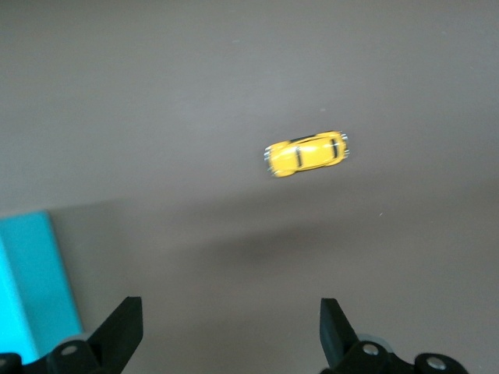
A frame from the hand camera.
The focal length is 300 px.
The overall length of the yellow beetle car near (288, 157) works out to 11.2 cm.
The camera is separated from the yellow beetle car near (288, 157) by 40.4 cm.
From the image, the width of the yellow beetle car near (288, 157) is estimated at 4.5 cm.
